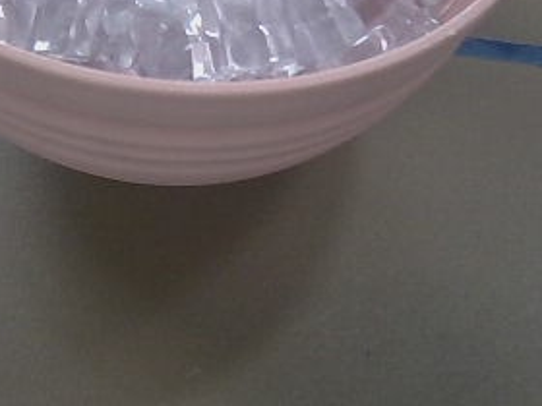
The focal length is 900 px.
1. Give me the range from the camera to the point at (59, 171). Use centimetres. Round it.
29 cm
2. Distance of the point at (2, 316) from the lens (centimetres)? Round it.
26 cm
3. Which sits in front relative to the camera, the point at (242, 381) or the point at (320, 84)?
the point at (320, 84)
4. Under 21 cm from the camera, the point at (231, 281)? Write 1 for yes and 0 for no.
0
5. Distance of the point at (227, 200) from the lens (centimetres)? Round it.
29 cm
